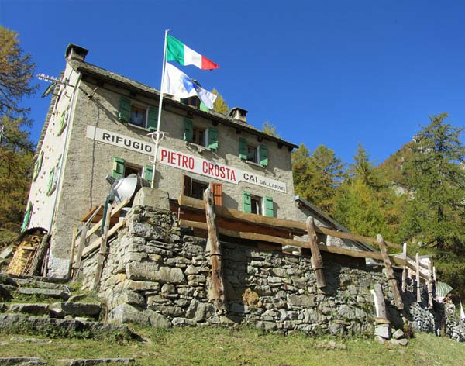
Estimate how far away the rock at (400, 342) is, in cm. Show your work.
Endpoints: (390, 341), (408, 341)
Physical size ~ 38.3 cm
Size in pixels = 408 - 390 = 18 px
Focal length ~ 420 px
Depth = focal length * physical size / size in pixels = 420 * 38.3 / 18 = 893.7 cm
